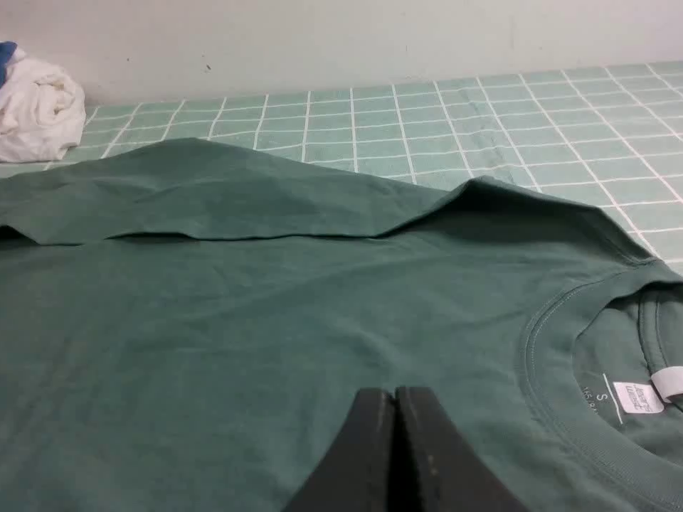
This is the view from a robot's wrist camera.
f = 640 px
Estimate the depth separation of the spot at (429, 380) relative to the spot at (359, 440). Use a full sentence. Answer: The front-to-back separation from the spot at (359, 440) back to the spot at (429, 380) is 247 mm.
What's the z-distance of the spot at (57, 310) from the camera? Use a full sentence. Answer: The camera is separated from the spot at (57, 310) by 421 mm.
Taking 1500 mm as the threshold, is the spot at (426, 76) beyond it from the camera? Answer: No
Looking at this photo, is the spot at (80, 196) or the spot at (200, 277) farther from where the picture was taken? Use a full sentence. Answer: Of the spot at (80, 196) and the spot at (200, 277), the camera is farther from the spot at (80, 196).
